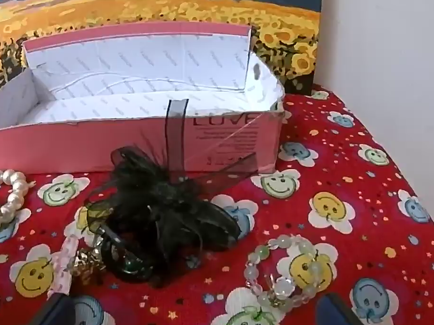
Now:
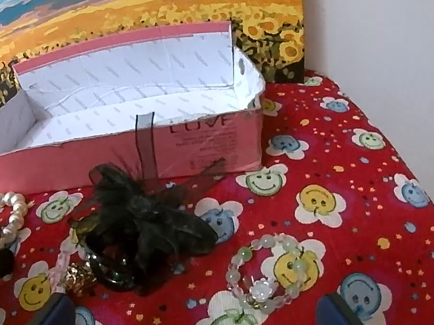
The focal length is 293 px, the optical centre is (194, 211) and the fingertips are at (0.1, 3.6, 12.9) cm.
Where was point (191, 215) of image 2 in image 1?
[215, 208]
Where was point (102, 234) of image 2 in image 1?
[121, 218]
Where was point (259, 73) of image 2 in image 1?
[276, 79]
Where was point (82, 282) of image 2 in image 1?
[91, 270]
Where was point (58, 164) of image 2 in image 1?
[66, 145]
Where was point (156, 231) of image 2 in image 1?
[181, 220]
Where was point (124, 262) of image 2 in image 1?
[139, 251]
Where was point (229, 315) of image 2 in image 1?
[246, 312]
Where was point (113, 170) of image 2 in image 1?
[136, 154]
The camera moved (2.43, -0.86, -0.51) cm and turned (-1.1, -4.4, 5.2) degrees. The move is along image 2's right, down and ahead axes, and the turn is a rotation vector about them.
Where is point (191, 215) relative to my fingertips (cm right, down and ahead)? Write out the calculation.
Same point in image 1: (215, 208)
Lens distortion: small
Without the rotation = (215, 208) rotated by (1.1, 4.4, -5.2) degrees = (237, 199)
Parallax in x = 237 − 191 = 46 px
Pixels from centre = 237 − 194 = 43 px
Depth = (focal length × move right − pixels from centre × move ahead) ÷ parallax = (293 × 2.43 − 43 × (-0.51)) ÷ 46 = (711.99 − (-21.93)) ÷ 46 = 733.92 ÷ 46 = 16.0 cm
Right of the camera = (x − centre x) × depth ÷ focal length = (191 − 194) × 16.0 ÷ 293 = -0.2 cm
Down from the camera = (y − centre y) × depth ÷ focal length = (215 − 211) × 16.0 ÷ 293 = 0.2 cm
Offset = (right, down, depth) − fingertips = (-0.2, 0.2, 16.0) − (0.1, 3.6, 12.9) = (-0.3, -3.4, 3.1) cm
If I closed now, would that point be between the fingertips? no
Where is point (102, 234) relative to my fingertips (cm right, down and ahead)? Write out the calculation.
Same point in image 1: (121, 218)
Lens distortion: small
Without the rotation = (121, 218) rotated by (1.1, 4.4, -5.2) degrees = (145, 218)
Parallax in x = 145 − 102 = 43 px
Pixels from centre = 145 − 194 = -49 px
Depth = (focal length × move right − pixels from centre × move ahead) ÷ parallax = (293 × 2.43 − (-49) × (-0.51)) ÷ 43 = (711.99 − 24.99) ÷ 43 = 687 ÷ 43 = 16.0 cm
Right of the camera ≈ -5.2 cm
Down from the camera ≈ 1.3 cm
Offset = (right, down, depth) − fingertips = (-5.2, 1.3, 16.0) − (0.1, 3.6, 12.9) = (-5.3, -2.3, 3.1) cm
If I closed now, would that point be between the fingertips? no
